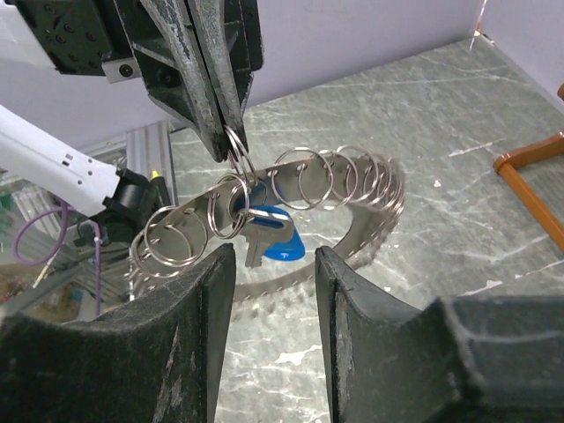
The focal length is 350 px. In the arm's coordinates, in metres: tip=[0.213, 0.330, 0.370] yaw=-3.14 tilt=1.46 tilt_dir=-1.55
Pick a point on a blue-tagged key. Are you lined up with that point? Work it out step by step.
Blue-tagged key: at (275, 236)
Going straight down, the gripper lands at: (281, 248)
Error right in the picture ≈ -0.002 m
Error up in the picture ≈ 0.002 m
Picture right, in the arm's axes = (cos(yaw), sin(yaw)) = (cos(-3.14), sin(-3.14)) = (-1.000, -0.002)
Picture up, in the arm's axes = (-sin(yaw), cos(yaw)) = (0.002, -1.000)
Move = error right × picture right + error up × picture up = -0.002 × (-1.000, -0.002) + 0.002 × (0.002, -1.000) = (0.002, -0.002) m
New position = tip + move = (0.213, 0.330) + (0.002, -0.002) = (0.215, 0.328) m
Length of the move = √(0.002² + (-0.002)²) = 0.003 m
Lined up (within 0.02 m)? 0.003 < 0.02, so yes
